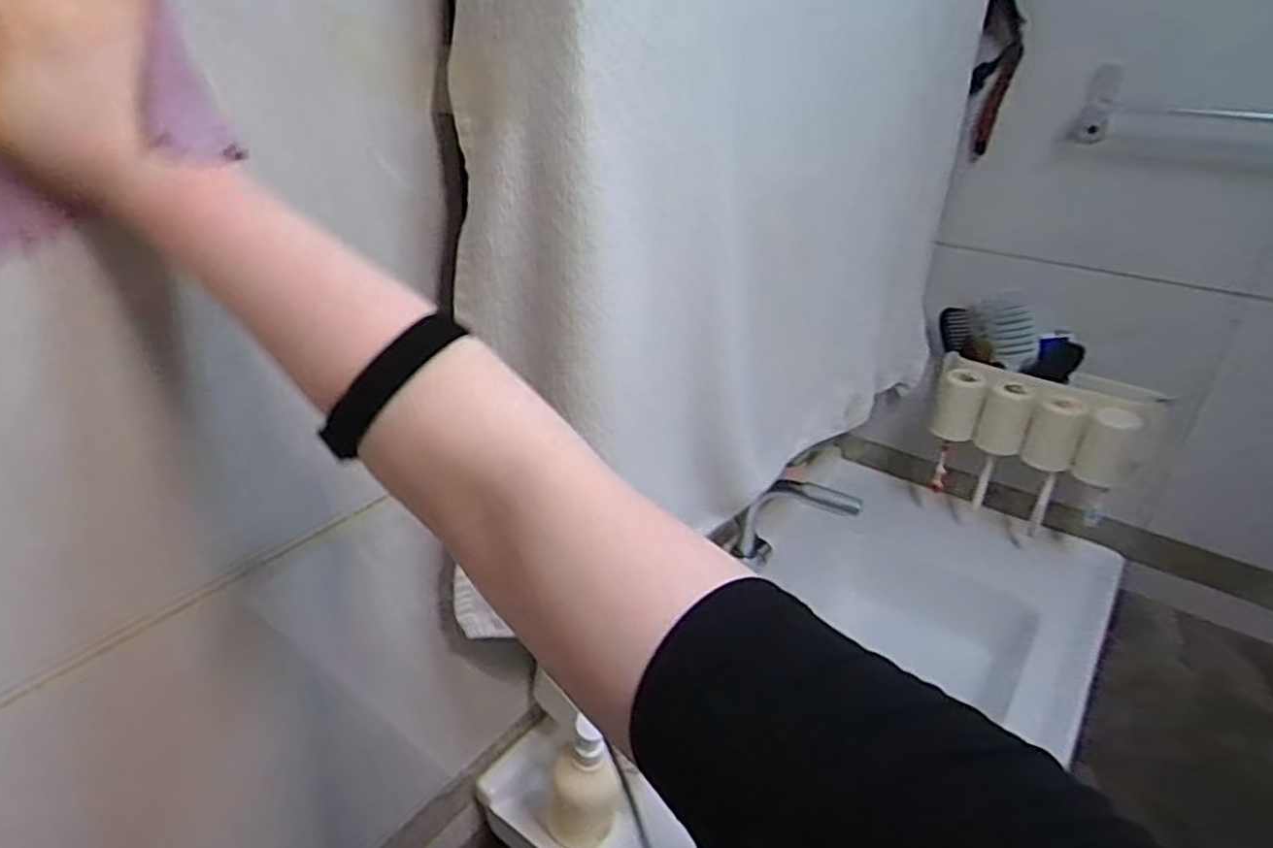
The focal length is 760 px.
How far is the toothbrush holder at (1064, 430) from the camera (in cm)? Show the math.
Endpoints: (937, 390), (1154, 444)
Real size ~ 34.9 cm
Size in pixels = sqrt((1154 - 937)**2 + (444 - 390)**2) = 224 px
Depth = focal length * real size / size in pixels = 760 * 34.9 / 224 = 118.4 cm
